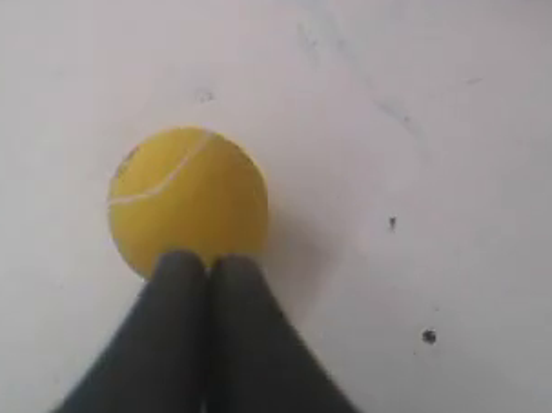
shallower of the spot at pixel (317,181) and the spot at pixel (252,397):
the spot at pixel (252,397)
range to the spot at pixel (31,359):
36 centimeters
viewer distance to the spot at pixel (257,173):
33 centimeters
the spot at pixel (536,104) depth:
35 centimeters
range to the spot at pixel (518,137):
35 centimeters
